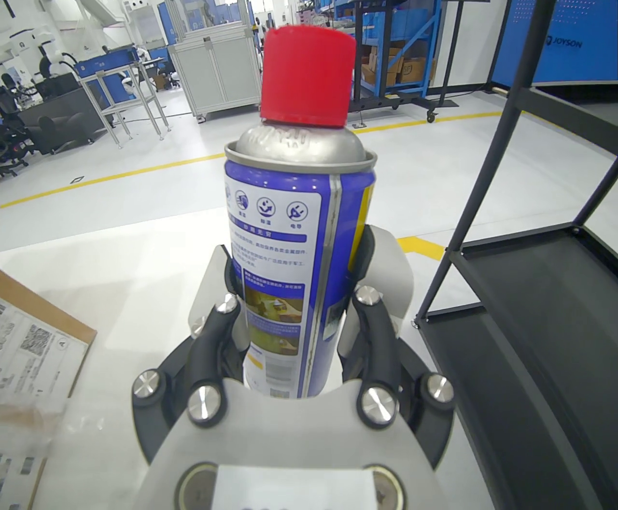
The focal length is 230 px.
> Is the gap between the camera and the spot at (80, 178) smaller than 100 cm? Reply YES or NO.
NO
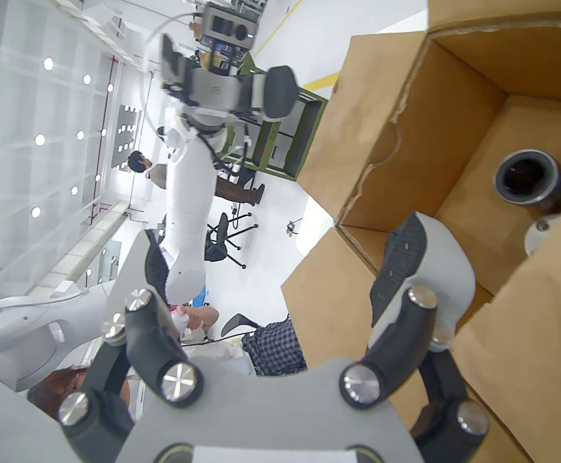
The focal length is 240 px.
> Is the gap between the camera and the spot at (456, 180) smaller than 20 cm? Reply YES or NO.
NO
